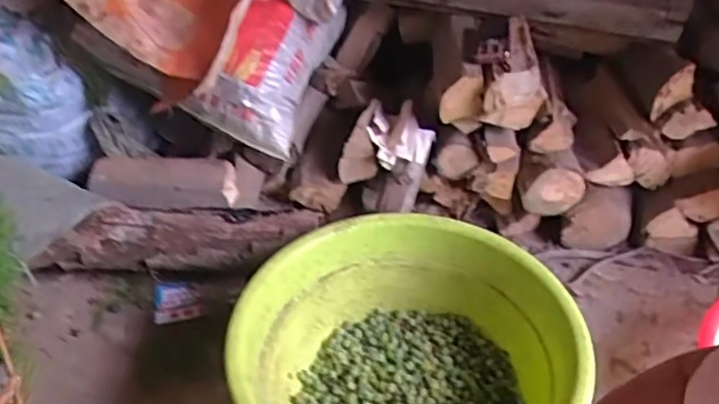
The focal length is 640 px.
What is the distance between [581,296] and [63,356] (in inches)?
33.83

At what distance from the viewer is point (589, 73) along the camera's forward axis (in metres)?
1.161

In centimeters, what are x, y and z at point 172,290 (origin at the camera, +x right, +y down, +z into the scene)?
(-33.5, 15.9, 115.0)

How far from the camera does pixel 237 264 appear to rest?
1.091 meters

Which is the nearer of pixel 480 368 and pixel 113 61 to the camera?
pixel 480 368

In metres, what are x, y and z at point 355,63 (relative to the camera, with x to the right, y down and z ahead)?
(-0.009, -0.291, 1.346)

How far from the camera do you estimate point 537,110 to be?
39.42 inches

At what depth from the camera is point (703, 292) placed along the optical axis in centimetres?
107.2

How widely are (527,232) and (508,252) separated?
27.6 centimetres

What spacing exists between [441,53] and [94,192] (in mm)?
702

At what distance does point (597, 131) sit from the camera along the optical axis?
1077mm

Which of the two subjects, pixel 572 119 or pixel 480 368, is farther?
pixel 572 119

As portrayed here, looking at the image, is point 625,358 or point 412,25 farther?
point 412,25

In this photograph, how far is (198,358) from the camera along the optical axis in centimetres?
109.0

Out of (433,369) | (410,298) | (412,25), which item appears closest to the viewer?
(433,369)

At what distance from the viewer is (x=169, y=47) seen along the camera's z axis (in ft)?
3.345

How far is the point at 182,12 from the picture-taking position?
1.028m

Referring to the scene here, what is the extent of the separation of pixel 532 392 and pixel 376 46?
2.350 feet

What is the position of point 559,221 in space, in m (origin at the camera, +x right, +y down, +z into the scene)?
(0.357, 0.035, 1.151)

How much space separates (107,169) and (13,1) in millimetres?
349

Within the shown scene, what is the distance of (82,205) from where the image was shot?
1.133 metres

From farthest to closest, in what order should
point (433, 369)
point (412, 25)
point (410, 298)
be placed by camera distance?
point (412, 25), point (410, 298), point (433, 369)

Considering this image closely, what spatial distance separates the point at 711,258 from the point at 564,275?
0.236m
